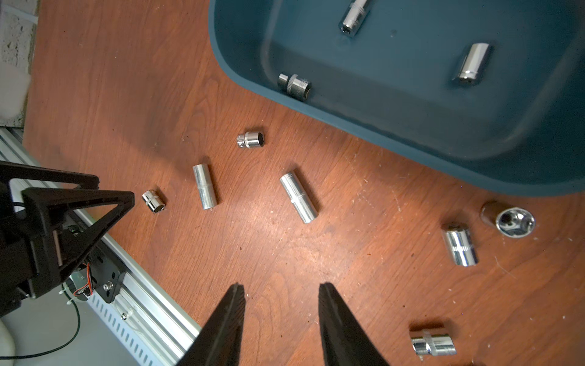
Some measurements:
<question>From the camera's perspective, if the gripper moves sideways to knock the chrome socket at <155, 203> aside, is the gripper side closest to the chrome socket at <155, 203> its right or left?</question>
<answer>left</answer>
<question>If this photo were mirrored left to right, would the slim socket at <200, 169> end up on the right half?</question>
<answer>yes</answer>
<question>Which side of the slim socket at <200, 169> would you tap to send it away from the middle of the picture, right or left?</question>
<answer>right</answer>
